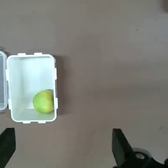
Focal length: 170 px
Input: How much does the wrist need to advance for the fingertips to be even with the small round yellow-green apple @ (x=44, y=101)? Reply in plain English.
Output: Moving straight along its axis, the tool tip reaches the level of the small round yellow-green apple @ (x=44, y=101) after 40.2 cm.
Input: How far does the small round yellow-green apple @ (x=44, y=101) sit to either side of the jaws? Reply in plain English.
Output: Measured sideways from the fingers, the position of the small round yellow-green apple @ (x=44, y=101) is 10.0 cm left.
